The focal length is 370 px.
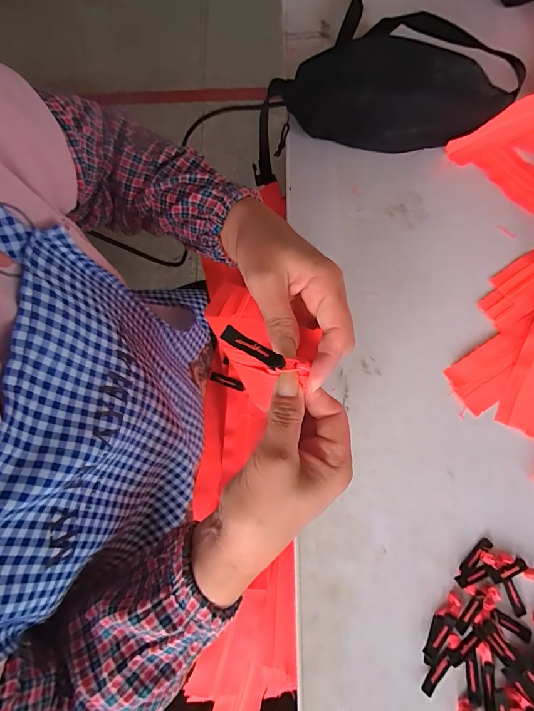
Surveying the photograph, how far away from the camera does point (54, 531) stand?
0.229m

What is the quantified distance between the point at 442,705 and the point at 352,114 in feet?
2.191

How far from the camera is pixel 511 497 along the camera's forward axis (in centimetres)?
41.1

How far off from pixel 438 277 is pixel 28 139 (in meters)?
0.454

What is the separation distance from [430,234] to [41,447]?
1.655ft

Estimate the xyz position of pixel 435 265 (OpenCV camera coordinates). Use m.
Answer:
(0.223, -0.119, 0.492)

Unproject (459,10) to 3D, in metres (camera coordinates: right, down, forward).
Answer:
(0.318, -0.571, 0.614)

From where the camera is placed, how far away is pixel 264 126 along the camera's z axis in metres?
0.533

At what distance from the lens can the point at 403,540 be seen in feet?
1.340

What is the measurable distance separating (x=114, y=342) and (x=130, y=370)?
0.024 meters

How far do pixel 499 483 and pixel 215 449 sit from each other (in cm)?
32.7

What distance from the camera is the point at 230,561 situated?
23.1 centimetres

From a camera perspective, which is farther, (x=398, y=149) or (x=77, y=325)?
(x=398, y=149)

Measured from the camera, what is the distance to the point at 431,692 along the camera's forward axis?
0.366m

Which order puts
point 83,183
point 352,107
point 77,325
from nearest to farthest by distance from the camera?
1. point 77,325
2. point 83,183
3. point 352,107

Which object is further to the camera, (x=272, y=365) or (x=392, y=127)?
(x=392, y=127)

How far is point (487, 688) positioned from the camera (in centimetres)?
36.1

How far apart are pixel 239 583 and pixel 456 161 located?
1.946ft

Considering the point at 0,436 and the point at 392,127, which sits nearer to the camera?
the point at 0,436

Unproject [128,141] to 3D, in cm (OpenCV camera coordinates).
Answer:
(-12.3, -19.2, 33.2)

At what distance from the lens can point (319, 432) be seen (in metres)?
0.248

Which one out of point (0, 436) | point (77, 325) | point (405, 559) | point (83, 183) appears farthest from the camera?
point (405, 559)

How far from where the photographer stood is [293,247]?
10.02 inches
